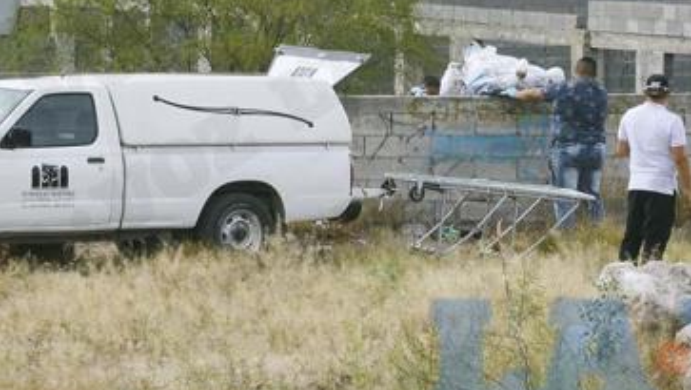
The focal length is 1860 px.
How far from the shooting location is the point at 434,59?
30.2 m

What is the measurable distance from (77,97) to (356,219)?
12.2ft

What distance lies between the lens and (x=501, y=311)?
12002mm

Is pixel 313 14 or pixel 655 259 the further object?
pixel 313 14

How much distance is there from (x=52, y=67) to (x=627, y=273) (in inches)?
531

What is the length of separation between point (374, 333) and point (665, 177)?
3658 mm

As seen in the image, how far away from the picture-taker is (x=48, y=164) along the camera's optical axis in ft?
53.4

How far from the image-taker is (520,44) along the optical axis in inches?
1320

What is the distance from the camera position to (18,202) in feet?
53.4

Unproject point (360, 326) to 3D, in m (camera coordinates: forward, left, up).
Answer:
(12.72, -0.10, -0.89)

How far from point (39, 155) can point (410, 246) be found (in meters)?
3.78

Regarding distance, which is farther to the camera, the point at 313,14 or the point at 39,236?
the point at 313,14

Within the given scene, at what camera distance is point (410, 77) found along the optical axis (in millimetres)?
28960

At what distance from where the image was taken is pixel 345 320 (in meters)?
13.2

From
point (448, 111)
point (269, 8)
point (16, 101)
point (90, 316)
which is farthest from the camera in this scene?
point (269, 8)

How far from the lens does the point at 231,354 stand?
40.2 feet

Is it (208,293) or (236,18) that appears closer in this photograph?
(208,293)

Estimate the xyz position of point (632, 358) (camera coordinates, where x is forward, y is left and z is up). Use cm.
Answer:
(1057, -163, -93)

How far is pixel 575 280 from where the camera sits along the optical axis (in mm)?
14153

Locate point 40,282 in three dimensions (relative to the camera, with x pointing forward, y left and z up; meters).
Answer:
(15.41, 2.49, -0.72)

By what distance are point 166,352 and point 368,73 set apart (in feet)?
49.4

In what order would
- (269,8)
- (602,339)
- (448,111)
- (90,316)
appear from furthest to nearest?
(269,8), (448,111), (90,316), (602,339)

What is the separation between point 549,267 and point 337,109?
10.4 feet
